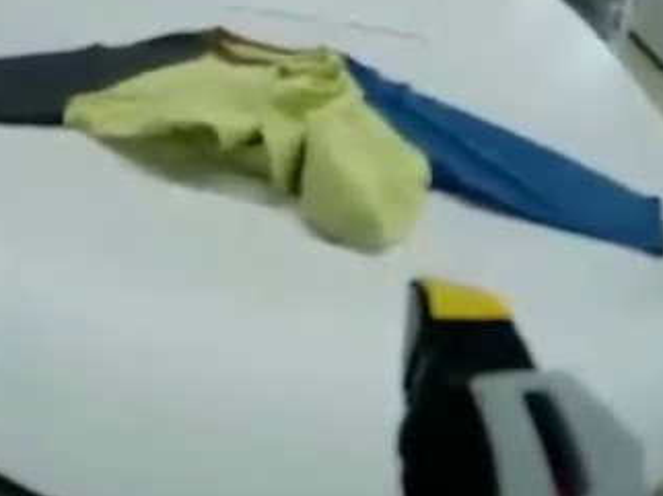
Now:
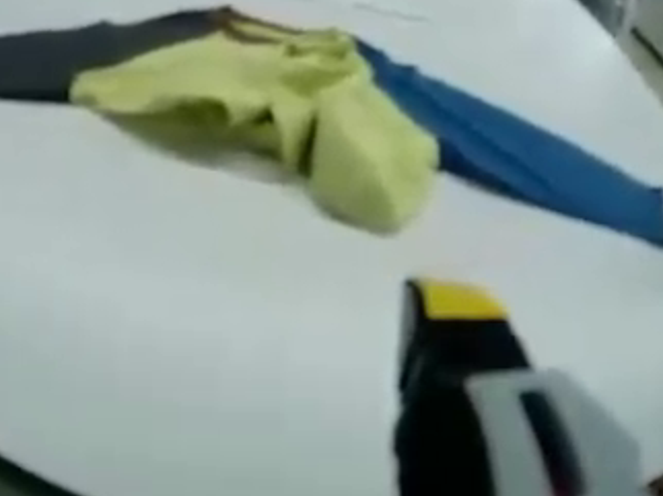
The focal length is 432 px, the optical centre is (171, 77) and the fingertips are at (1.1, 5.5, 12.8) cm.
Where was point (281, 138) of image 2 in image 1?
[271, 161]
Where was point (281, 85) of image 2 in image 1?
[271, 108]
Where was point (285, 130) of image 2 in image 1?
[274, 153]
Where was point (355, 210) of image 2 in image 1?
[345, 231]
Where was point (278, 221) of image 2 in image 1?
[269, 242]
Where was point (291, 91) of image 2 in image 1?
[281, 114]
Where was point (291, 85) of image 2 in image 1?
[281, 108]
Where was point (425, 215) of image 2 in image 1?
[416, 233]
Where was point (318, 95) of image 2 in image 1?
[307, 118]
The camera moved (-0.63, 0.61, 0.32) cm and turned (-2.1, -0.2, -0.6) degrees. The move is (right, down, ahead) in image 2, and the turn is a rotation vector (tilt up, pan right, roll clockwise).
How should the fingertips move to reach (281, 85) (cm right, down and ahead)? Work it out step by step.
In image 1: (271, 108)
Lens distortion: small
With the camera's turn undone = (271, 108) rotated by (2.1, 0.2, 0.6) degrees = (272, 93)
Disparity in x = 272 - 281 = -9 px, too small to triangulate
Depth ≈ 32.7 cm
Right of the camera ≈ 8.5 cm
Down from the camera ≈ 0.6 cm
Offset = (right, down, depth) - fingertips = (8.5, 0.6, 32.7) - (1.1, 5.5, 12.8) = (7.4, -4.9, 19.9) cm
If I closed now, would that point be between the fingertips? no
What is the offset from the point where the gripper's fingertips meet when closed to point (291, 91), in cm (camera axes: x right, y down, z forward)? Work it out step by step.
In image 1: (281, 114)
Lens distortion: small
With the camera's turn undone = (281, 114) rotated by (2.1, 0.2, 0.6) degrees = (282, 99)
Disparity in x = 282 - 291 = -9 px, too small to triangulate
Depth ≈ 32.4 cm
Right of the camera ≈ 9.3 cm
Down from the camera ≈ 1.1 cm
Offset = (right, down, depth) - fingertips = (9.3, 1.1, 32.4) - (1.1, 5.5, 12.8) = (8.2, -4.4, 19.6) cm
If I closed now, would that point be between the fingertips? no
